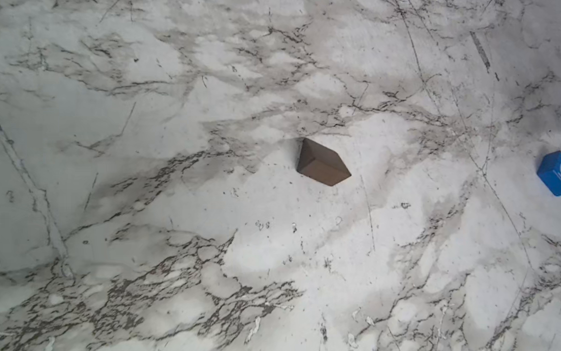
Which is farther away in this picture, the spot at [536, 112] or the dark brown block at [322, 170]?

The spot at [536, 112].

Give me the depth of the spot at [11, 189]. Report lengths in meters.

Approximately 0.172 m.

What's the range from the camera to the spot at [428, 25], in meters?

Approximately 0.346 m.

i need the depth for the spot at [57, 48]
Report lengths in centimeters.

Approximately 20.1 cm.

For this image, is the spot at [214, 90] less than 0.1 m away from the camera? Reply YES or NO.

NO.

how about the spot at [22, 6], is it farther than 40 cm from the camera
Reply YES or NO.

NO.

